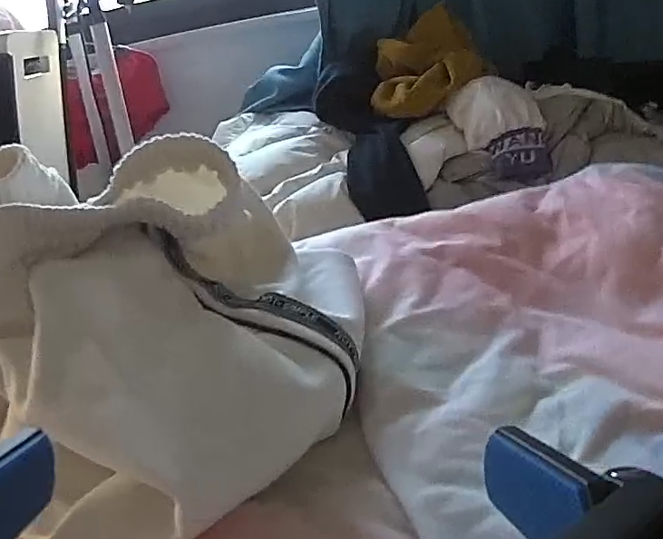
<question>Is the spot at (602, 428) nearer to the point the photo was taken from than the spot at (462, 15)?</question>
<answer>Yes.</answer>
<question>whether the spot at (637, 289) is farther from the viewer than the spot at (197, 447)</question>
<answer>Yes.</answer>
<question>Please report the distance between the lens and the spot at (15, 109). No need to be exact.</question>
<answer>About 0.92 meters.</answer>
<question>depth from camera for the spot at (433, 44)
No need to be exact.</question>
<answer>About 1.33 meters.</answer>
<question>Please compute the straight-line distance between the spot at (37, 239) and the spot at (462, 15). No need to be exact.</question>
<answer>About 1.39 meters.</answer>
